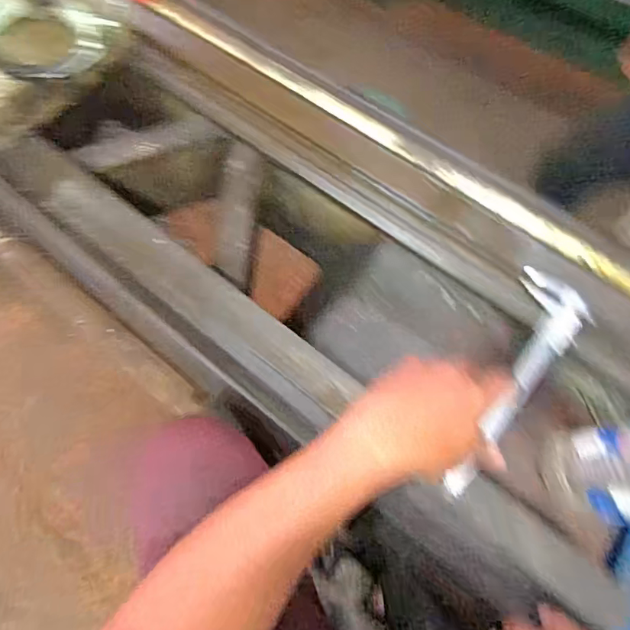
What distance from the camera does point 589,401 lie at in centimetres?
69.5

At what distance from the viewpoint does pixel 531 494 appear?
0.672 m

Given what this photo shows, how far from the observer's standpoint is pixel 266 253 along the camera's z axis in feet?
4.765

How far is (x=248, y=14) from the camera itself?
1995 millimetres

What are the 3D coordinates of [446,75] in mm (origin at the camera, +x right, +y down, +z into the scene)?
(569, -1063, 2098)

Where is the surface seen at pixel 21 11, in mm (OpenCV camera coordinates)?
(-328, -338, 492)

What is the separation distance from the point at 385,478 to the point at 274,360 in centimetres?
28.8

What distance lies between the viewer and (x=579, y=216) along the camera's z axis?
1031mm

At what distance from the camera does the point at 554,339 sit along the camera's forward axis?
0.639 meters

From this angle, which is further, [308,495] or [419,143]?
[419,143]

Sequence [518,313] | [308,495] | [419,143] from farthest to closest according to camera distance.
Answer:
[419,143] > [518,313] > [308,495]

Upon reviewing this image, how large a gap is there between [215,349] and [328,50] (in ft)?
6.595

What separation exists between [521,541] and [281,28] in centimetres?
217.8

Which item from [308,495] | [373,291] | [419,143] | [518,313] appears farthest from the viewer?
[419,143]

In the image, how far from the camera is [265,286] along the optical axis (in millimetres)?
1466

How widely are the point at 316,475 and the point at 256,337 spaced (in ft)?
0.918

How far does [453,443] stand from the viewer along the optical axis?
1.264 feet

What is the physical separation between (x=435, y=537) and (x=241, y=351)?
0.292m

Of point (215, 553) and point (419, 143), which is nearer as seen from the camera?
point (215, 553)

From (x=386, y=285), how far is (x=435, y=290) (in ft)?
0.230

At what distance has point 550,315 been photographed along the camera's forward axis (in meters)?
0.644

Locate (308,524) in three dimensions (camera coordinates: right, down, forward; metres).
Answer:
(-0.007, 0.142, 0.384)

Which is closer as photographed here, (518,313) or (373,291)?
(518,313)
